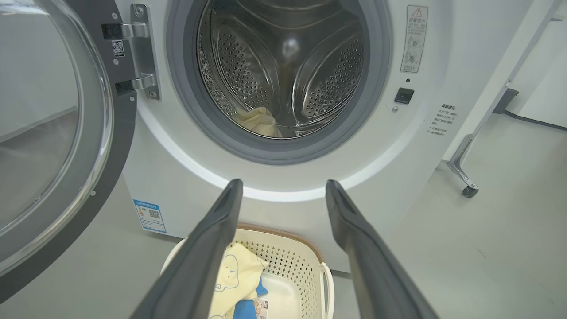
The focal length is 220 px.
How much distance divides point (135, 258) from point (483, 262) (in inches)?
40.17

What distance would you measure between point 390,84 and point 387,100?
0.024 meters

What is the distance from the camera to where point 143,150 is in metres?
0.404

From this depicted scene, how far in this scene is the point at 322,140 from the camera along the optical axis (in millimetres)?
380

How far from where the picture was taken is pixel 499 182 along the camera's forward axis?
1098 millimetres

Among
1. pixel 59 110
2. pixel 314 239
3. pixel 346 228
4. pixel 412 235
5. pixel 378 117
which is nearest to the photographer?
pixel 346 228

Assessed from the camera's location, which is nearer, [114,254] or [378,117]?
[378,117]

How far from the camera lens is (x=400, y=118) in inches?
13.39

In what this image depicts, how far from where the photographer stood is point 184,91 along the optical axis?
35.0 centimetres

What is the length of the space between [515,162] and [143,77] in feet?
6.438

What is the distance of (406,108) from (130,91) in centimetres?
41.6

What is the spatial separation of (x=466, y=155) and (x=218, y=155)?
1244mm

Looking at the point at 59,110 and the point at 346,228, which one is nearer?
the point at 346,228

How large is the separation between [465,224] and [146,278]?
1.055m

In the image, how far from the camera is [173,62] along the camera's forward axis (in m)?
0.323

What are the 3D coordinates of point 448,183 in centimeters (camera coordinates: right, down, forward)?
(77.1, 13.8, 101.6)

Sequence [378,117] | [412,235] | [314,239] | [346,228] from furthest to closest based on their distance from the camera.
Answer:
[412,235] > [314,239] > [378,117] > [346,228]

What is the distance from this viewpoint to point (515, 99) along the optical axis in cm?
244.7

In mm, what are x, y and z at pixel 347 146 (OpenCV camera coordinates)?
(111, -13, 382)

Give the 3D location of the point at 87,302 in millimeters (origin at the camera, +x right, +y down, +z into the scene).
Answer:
(-413, 311, 427)

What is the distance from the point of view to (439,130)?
12.89 inches

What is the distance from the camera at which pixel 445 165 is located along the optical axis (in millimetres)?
1133

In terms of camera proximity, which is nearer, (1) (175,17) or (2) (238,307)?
(1) (175,17)
